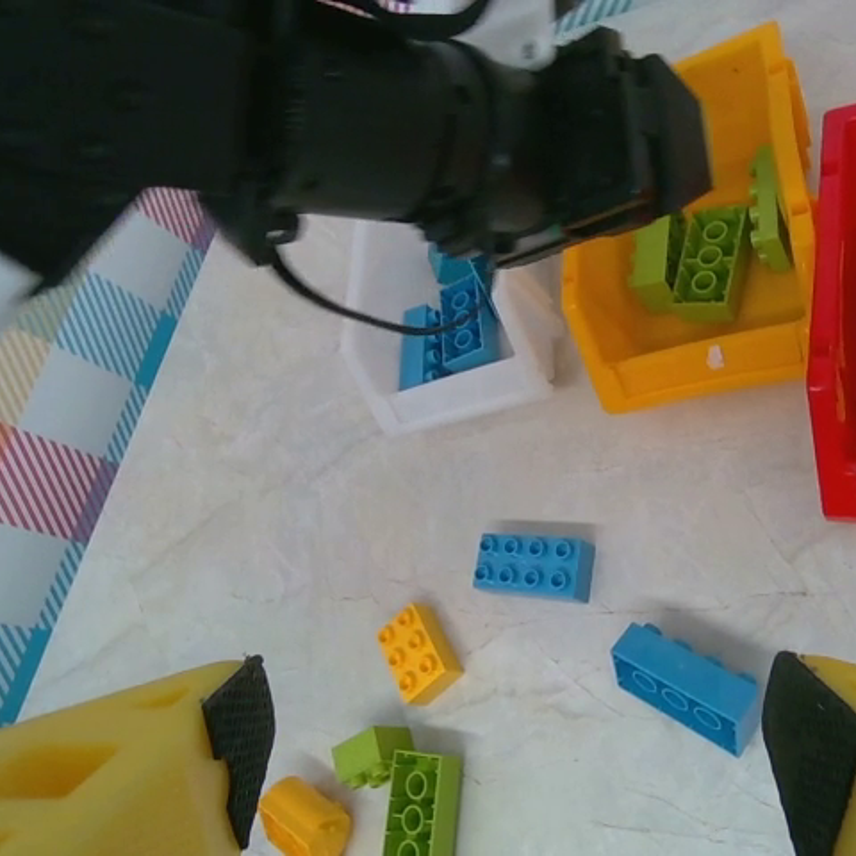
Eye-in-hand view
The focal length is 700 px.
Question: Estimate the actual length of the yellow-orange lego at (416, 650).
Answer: Approximately 5.0 cm.

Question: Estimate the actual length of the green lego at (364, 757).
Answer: Approximately 4.3 cm.

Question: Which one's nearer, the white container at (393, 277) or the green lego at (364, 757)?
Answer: The closer one is the green lego.

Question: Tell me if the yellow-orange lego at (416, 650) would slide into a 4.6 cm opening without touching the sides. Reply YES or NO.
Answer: YES.

